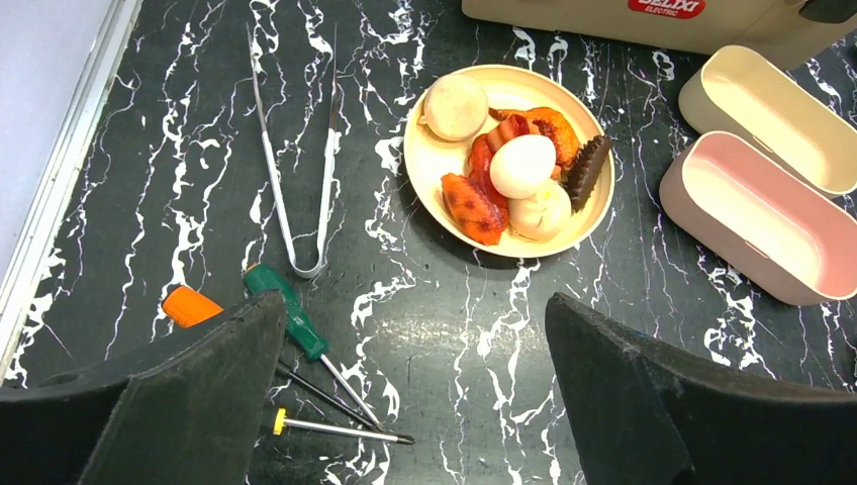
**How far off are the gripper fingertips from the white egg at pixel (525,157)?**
Straight-line range from the fingertips to the white egg at pixel (525,157): 9.3 in.

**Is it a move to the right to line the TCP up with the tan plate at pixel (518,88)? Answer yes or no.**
yes

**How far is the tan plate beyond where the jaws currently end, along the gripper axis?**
The along-axis distance from the fingertips to the tan plate works out to 12.6 in.

